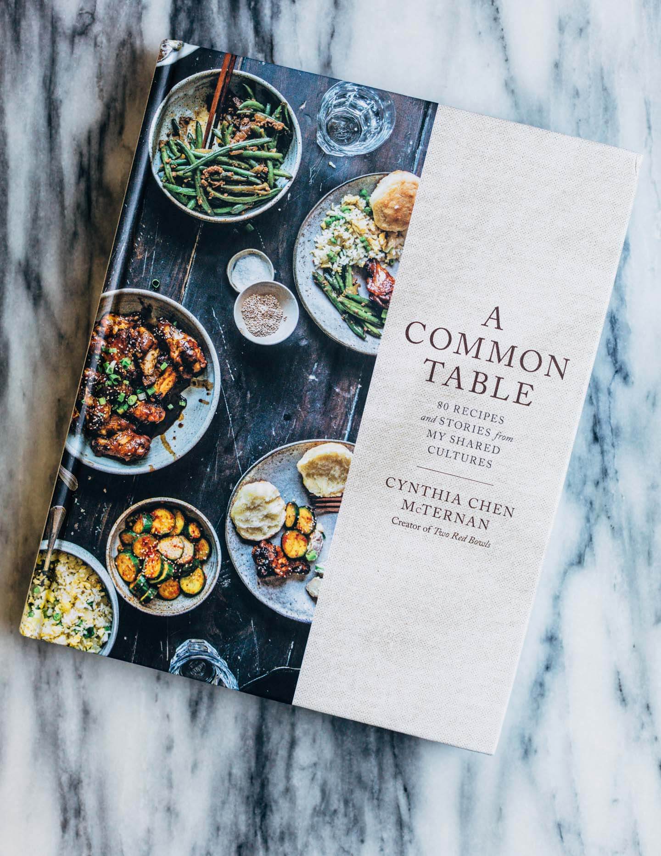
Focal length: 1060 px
Guess how far the cookbook is from the lens. Report lengths in meters.
Answer:
I'd estimate 0.444 metres.
Determine the distance from the cookbook seen at (328, 394) to the spot at (453, 304). Report lengths in meters.
Answer:
That's roughly 0.063 metres.
What distance separates the spot at (526, 735) from the camera? Report lengths in meters.
Answer:
0.469 metres or so.
What is the depth value of the spot at (576, 87)? Report lengths in meters.
Answer:
Approximately 0.467 metres.
how far away is the spot at (520, 365) from the spot at (526, 735)
Report lengths in meters.
Answer:
I get 0.165 metres.
what is distance of the spot at (520, 365) to the camera
Report lengths in meters.
Answer:
About 0.436 metres.
Estimate the distance between the camera and the spot at (453, 304). Report lengths in meters.
Answer:
Its depth is about 0.437 metres.
